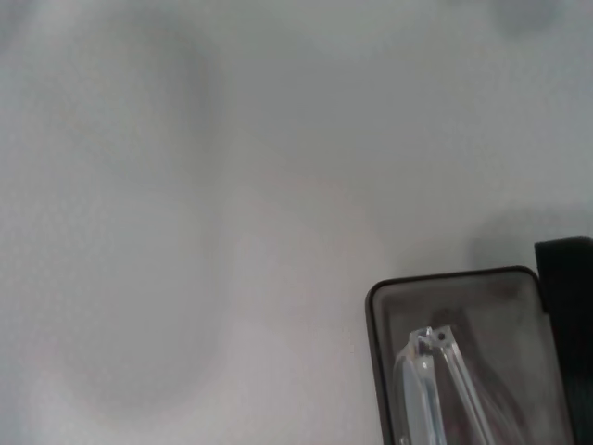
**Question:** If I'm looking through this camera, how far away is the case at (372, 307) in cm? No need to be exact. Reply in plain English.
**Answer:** Depth: 22 cm.

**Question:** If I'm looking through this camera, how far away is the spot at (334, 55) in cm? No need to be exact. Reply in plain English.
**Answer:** Depth: 26 cm.

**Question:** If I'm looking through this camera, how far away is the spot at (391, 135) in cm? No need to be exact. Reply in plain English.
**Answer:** Depth: 25 cm.

